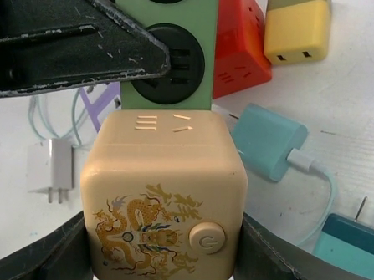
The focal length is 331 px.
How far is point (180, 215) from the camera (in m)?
0.107
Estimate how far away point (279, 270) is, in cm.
8.1
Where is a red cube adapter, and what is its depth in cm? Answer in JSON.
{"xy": [240, 39], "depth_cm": 21.1}
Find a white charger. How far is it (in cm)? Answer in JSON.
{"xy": [52, 168], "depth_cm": 35.8}
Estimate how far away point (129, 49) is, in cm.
14.1
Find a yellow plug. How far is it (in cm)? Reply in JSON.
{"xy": [299, 26], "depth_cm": 22.1}
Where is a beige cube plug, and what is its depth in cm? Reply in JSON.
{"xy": [161, 210], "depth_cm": 10.6}
